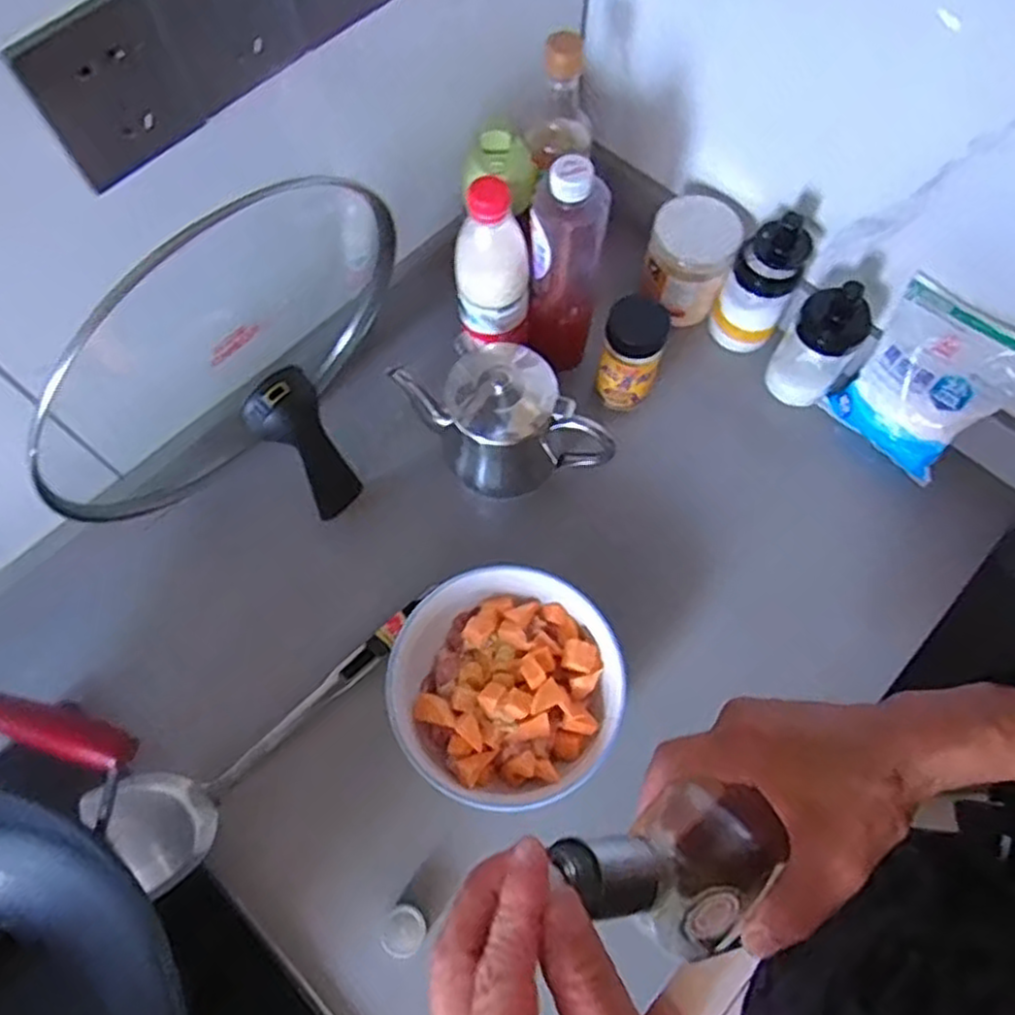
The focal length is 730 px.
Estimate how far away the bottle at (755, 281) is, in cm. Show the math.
Opposite edges: (796, 211), (727, 351)
True span: about 14.9 cm
Span in the image = sqrt((796 - 727)^2 + (351 - 211)^2) = 156 px
Depth = focal length * true span / span in the image = 730 * 14.9 / 156 = 69.7 cm
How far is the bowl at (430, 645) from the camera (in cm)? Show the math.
Opposite edges: (505, 564), (505, 811)
True span: about 20.2 cm
Span in the image = 811 - 564 = 247 px
Depth = focal length * true span / span in the image = 730 * 20.2 / 247 = 59.7 cm
